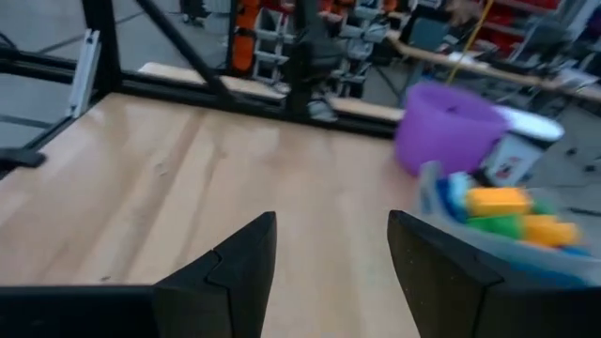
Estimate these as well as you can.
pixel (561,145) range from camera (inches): 130.8
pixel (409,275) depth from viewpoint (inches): 3.4
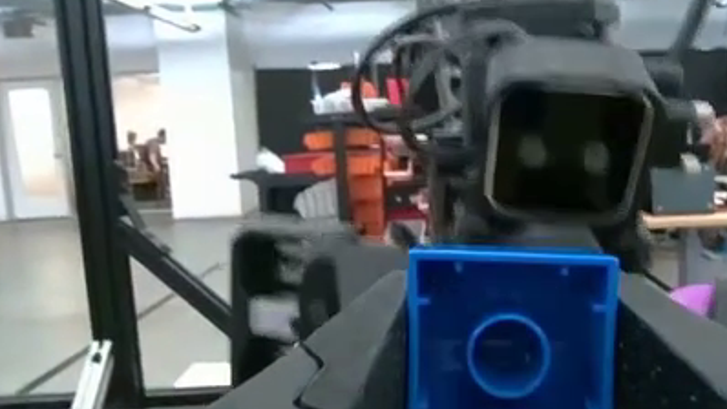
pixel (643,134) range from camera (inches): 6.4
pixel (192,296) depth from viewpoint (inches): 25.7
